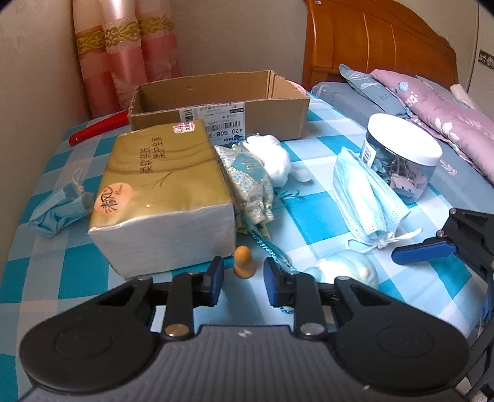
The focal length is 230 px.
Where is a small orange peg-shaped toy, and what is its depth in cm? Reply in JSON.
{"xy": [243, 263], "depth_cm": 15.4}
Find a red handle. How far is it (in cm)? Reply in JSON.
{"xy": [98, 128], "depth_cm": 33.9}
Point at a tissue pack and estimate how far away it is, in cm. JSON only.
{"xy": [163, 192], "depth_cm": 14.1}
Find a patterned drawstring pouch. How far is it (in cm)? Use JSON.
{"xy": [250, 182], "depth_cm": 18.0}
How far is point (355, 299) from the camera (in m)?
0.073
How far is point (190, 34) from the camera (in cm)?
82.8
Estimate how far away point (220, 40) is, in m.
0.894
